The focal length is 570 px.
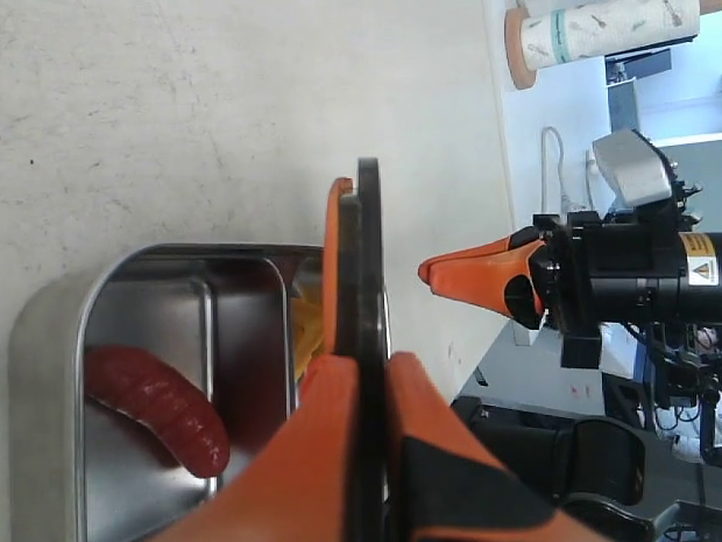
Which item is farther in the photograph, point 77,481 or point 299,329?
point 299,329

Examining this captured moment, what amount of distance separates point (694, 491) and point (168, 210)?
467mm

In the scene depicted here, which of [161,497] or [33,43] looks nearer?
[33,43]

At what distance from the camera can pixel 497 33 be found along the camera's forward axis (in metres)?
0.871

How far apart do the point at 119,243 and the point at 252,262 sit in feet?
0.206

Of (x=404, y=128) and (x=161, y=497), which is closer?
(x=161, y=497)

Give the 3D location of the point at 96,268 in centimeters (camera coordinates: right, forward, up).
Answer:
(-12.0, 26.3, 0.1)

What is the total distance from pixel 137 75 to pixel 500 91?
0.691m

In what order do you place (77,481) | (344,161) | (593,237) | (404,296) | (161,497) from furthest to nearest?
(404,296) > (344,161) > (593,237) > (161,497) > (77,481)

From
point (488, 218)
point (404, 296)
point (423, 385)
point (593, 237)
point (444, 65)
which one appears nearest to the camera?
point (423, 385)

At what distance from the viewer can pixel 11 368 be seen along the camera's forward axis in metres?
0.228

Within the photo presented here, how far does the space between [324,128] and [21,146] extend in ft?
0.769

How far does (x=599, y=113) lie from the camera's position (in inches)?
74.72

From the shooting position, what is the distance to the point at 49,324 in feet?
0.669

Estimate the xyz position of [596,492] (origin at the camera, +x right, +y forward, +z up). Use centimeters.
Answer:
(20.1, 50.2, -18.8)

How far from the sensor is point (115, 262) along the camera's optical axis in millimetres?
200

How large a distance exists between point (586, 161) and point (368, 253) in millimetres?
1609

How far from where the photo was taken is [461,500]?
0.226 feet

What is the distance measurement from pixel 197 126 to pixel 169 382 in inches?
5.68

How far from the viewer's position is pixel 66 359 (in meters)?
0.189

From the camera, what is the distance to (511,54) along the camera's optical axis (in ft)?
2.956

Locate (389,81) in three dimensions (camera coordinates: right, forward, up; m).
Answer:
(0.027, 0.539, 0.181)

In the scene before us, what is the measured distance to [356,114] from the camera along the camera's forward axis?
1.574ft
